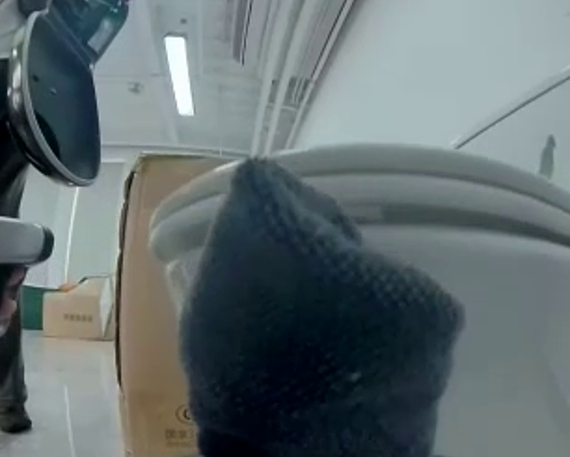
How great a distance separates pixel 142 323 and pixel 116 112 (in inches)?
154.84

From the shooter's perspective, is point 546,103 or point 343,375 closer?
point 343,375

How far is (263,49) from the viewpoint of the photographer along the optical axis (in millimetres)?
2481

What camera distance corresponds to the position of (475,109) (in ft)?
2.377

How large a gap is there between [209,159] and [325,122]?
2.012m

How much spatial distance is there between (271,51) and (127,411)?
2.701 metres

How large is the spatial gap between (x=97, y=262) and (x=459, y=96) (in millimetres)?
4290

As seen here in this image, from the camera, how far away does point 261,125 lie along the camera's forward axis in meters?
3.399

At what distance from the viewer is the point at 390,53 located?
1.314 m

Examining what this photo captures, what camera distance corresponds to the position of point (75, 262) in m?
3.548

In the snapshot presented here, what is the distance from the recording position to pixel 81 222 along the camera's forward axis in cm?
372.7

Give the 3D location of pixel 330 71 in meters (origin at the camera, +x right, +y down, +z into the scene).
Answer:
(0.355, -1.344, 2.364)

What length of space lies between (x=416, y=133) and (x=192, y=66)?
8.846 ft

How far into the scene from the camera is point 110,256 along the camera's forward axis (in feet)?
12.132

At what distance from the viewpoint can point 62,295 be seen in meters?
2.359

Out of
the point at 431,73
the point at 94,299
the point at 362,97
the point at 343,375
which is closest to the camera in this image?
the point at 343,375

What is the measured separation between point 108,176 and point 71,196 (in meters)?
0.612

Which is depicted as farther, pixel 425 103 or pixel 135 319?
pixel 425 103

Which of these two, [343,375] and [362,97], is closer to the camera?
[343,375]

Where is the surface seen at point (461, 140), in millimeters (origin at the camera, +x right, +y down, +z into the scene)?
(334, -187, 503)

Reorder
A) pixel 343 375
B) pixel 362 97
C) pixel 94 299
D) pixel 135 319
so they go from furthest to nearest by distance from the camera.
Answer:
pixel 94 299 > pixel 362 97 > pixel 135 319 > pixel 343 375

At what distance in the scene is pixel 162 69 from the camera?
2784 mm

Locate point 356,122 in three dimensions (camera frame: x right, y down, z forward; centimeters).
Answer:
(40.8, -64.1, 166.9)
